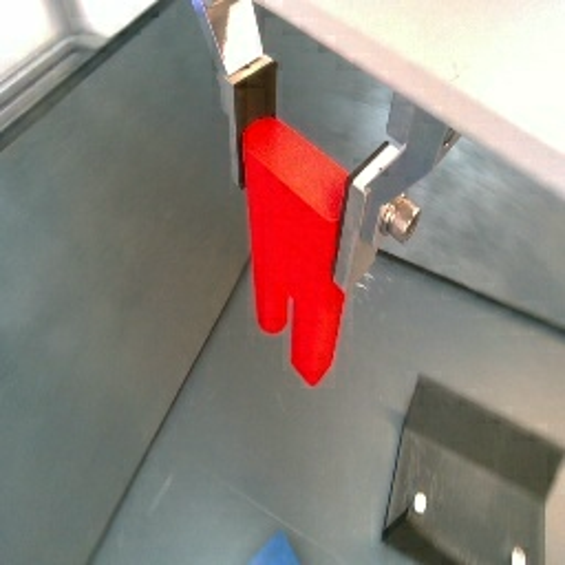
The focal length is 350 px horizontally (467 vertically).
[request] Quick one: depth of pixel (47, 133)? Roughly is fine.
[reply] 28 cm from the camera.
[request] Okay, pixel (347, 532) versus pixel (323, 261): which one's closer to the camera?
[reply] Pixel (323, 261).
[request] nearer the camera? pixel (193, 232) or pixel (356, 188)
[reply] Pixel (356, 188) is the nearer one.
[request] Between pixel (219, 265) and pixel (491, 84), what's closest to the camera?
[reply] Pixel (491, 84) is closest.
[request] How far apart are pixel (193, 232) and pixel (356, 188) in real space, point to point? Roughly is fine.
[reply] Estimated: 28 cm.
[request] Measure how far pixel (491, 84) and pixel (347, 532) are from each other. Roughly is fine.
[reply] Looks like 29 cm.
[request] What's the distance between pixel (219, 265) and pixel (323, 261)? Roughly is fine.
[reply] Roughly 26 cm in a straight line.
